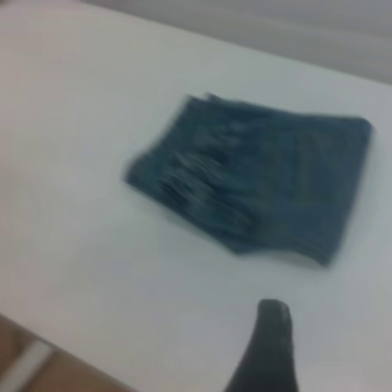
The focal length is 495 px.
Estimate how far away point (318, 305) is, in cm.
52.4
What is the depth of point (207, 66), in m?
0.821
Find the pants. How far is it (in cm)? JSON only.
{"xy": [254, 191], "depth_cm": 61.8}
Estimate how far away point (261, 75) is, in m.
0.803
